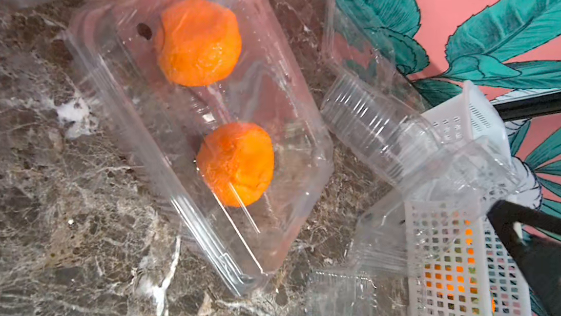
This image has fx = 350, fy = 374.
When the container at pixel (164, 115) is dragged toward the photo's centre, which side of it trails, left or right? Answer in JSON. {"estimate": "left"}
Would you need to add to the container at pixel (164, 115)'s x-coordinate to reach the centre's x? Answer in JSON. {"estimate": "yes"}
